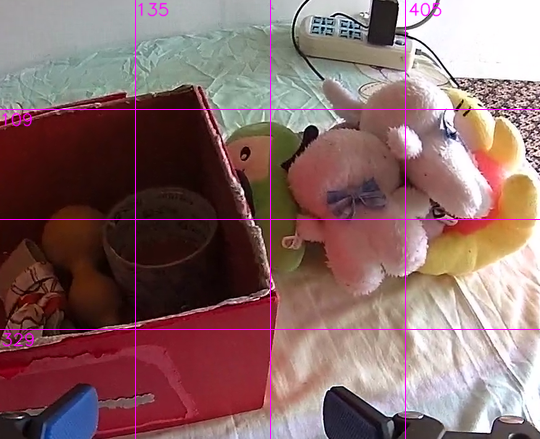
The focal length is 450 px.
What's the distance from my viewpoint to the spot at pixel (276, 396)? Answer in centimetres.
26.8 cm
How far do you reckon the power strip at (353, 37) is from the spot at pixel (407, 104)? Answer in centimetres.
32.4 cm
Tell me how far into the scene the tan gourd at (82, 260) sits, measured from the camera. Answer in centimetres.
29.2 cm
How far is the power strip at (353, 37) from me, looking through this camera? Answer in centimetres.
57.0 cm
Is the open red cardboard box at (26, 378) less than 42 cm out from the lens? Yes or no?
yes
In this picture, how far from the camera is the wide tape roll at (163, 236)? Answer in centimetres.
34.3 cm
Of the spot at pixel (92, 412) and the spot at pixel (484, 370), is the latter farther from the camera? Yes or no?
yes
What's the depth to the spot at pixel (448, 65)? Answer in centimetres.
80.5 cm
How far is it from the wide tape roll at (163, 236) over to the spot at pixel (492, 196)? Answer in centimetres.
24.2 cm
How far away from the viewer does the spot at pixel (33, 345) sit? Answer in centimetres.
15.6 cm
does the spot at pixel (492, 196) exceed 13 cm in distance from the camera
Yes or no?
yes
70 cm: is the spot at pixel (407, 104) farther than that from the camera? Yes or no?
no
